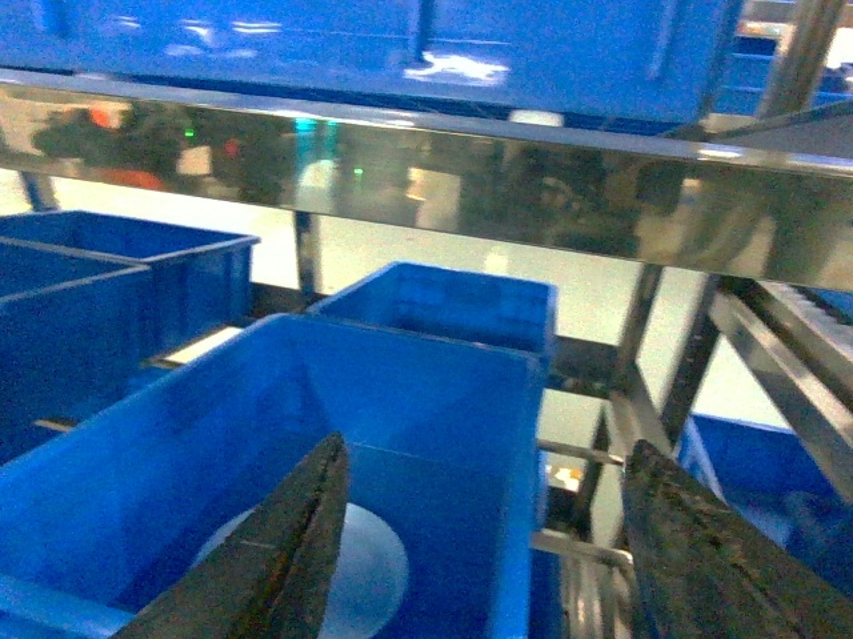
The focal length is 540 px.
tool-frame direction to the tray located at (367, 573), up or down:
Down.
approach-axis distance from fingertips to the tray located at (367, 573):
24 cm.
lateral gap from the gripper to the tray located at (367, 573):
Left by 8 cm.
